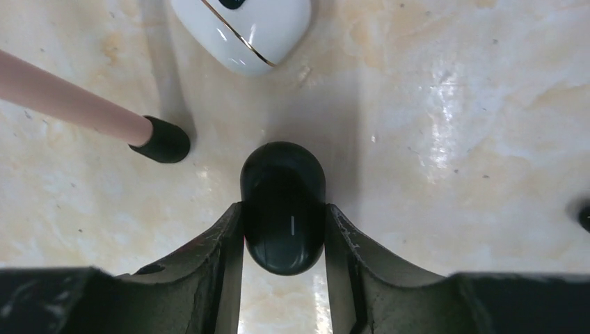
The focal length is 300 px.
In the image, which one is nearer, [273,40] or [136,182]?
[273,40]

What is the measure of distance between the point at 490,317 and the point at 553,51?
13.0cm

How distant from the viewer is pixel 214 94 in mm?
146

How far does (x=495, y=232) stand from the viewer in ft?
0.466

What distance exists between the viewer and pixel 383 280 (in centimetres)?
6.2

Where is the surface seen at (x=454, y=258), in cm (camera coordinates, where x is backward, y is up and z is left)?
(-15.1, -4.5, -8.0)

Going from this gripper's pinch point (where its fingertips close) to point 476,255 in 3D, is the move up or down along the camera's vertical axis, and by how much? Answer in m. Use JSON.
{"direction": "down", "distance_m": 0.022}

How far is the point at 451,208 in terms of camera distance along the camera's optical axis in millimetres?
142

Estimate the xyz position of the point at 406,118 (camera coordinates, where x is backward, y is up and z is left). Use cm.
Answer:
(-13.3, 2.2, -4.9)

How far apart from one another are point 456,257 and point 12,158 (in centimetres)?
26.3

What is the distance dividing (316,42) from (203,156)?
3.15 inches

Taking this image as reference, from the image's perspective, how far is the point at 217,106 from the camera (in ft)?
0.484

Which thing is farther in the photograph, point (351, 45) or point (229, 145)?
point (229, 145)

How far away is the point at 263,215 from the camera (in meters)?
0.132

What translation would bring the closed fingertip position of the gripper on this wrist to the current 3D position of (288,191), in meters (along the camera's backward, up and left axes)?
(0.021, 0.011, -0.001)

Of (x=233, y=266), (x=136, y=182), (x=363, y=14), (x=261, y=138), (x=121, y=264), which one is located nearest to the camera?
(x=233, y=266)

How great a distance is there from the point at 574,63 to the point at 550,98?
0.046 feet

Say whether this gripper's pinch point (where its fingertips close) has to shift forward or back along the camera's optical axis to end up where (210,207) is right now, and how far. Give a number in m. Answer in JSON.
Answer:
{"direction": "forward", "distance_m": 0.019}

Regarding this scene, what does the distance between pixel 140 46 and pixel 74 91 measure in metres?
0.055

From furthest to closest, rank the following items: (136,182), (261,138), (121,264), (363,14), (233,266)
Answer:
(121,264) > (136,182) > (261,138) > (363,14) > (233,266)

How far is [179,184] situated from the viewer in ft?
0.548

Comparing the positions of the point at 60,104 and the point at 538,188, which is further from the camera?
the point at 538,188

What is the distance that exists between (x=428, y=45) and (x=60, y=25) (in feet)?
0.576

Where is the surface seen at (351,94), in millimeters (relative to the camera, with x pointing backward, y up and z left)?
(-134, 33, -25)

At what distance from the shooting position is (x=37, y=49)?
15.6cm

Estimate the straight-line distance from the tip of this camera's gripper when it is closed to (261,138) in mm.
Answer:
38

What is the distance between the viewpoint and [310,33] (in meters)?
0.129
